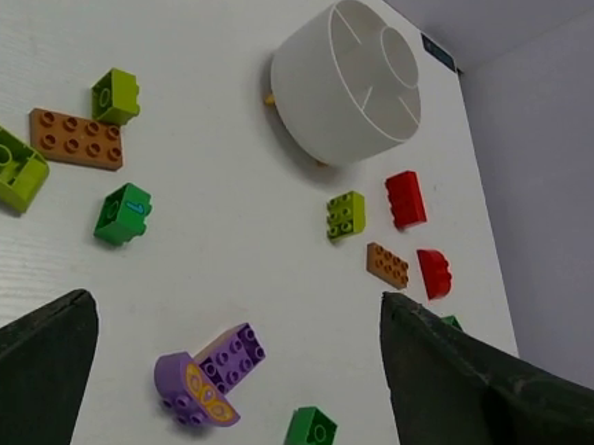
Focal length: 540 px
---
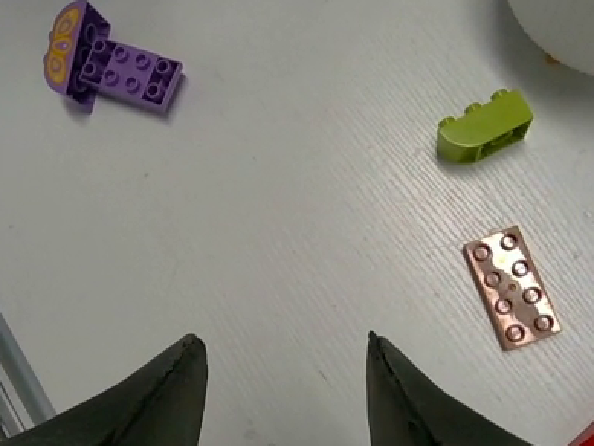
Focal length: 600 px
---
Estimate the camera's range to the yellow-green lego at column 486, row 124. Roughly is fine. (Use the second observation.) The yellow-green lego at column 486, row 124 lies at roughly 320 mm from the camera.
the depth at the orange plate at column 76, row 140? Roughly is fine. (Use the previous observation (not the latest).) Judging by eye, the orange plate at column 76, row 140 is 364 mm from the camera.
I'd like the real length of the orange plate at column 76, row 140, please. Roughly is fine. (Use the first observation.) The physical length of the orange plate at column 76, row 140 comes to roughly 62 mm.
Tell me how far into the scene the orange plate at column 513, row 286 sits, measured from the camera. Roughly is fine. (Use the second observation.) The camera sees the orange plate at column 513, row 286 at a depth of 330 mm.
